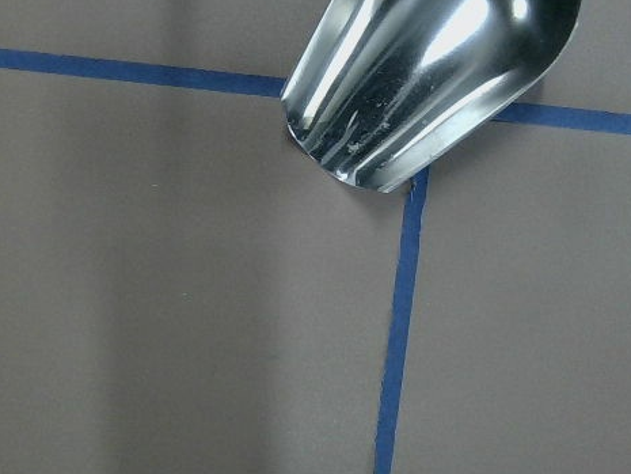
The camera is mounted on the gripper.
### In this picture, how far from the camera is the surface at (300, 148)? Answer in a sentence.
Seen from the camera, the surface at (300, 148) lies at a depth of 12.4 in.

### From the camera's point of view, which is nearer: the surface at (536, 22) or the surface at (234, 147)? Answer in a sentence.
Between the surface at (536, 22) and the surface at (234, 147), the lens is nearest to the surface at (536, 22).

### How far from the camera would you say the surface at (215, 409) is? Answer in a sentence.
The range from the camera to the surface at (215, 409) is 13.2 in.

